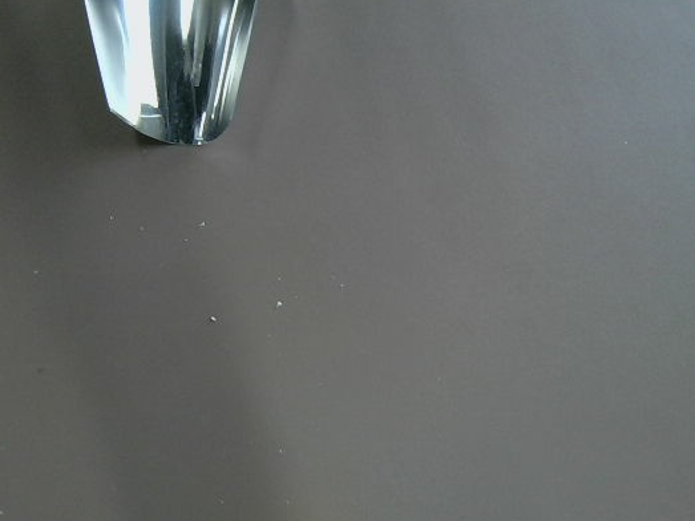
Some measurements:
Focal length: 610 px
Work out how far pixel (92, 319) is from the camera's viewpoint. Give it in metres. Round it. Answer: That's 0.37 metres.
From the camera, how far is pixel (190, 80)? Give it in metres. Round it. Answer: 0.34 metres, roughly.
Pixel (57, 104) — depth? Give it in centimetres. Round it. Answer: Looks like 36 centimetres.
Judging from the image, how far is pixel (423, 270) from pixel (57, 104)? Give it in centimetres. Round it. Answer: Around 23 centimetres.
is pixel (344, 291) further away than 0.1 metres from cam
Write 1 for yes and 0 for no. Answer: 1
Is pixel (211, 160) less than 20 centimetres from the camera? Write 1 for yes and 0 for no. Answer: 0
